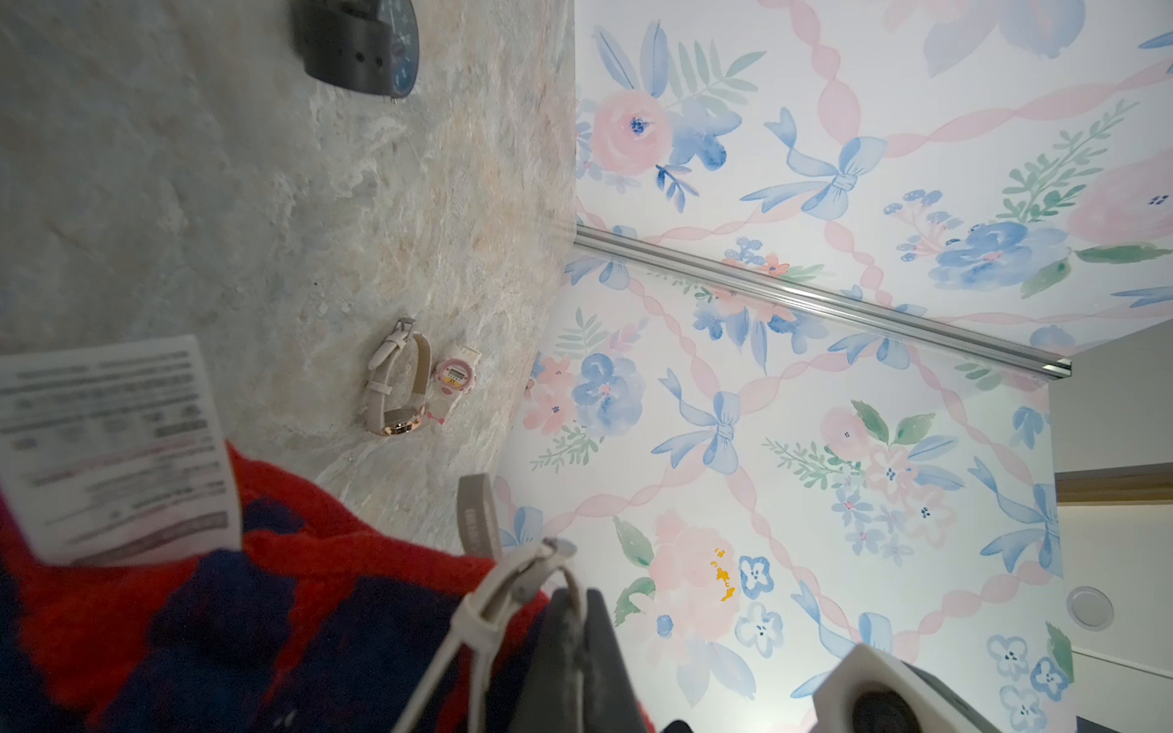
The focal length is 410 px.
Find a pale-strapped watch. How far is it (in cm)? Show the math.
Position in the image: (397, 421)
Endpoints: (391, 435), (405, 318)
Size in pixels = √((405 − 391)² + (435 − 318)²) = 118 px
Actual size ≈ 7.1 cm
Distance from the camera = focal length × actual size ÷ size in pixels = 410 × 7.1 ÷ 118 = 24.7 cm
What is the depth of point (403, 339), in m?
0.260
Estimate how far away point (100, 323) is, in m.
0.116
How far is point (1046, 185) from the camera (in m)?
0.496
